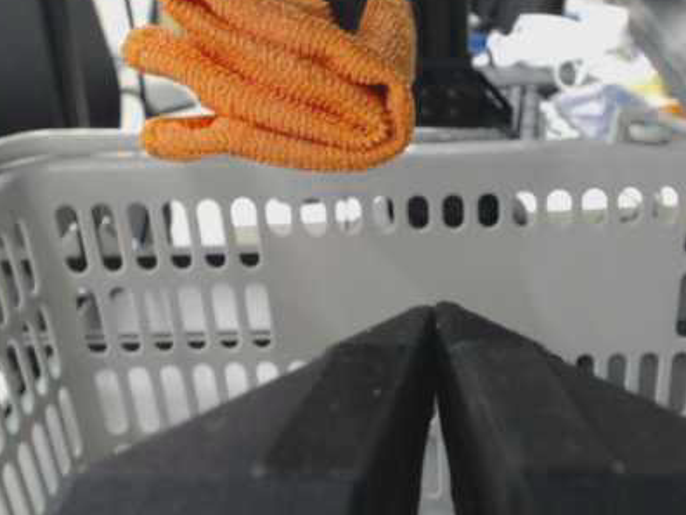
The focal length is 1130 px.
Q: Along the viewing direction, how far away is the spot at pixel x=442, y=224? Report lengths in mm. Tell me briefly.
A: The spot at pixel x=442, y=224 lies at roughly 419 millimeters from the camera.
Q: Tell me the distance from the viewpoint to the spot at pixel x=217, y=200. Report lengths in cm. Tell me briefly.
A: Looking through the camera, the spot at pixel x=217, y=200 is about 42.9 centimeters away.
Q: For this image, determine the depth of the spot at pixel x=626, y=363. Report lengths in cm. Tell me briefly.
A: The range from the camera to the spot at pixel x=626, y=363 is 44.1 centimeters.
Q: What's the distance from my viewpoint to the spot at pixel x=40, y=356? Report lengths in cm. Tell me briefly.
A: From the lens, the spot at pixel x=40, y=356 is about 43.9 centimeters away.
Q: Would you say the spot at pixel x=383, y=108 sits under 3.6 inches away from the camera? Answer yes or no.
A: no
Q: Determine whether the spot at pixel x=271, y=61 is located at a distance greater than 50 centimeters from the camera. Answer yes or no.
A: no
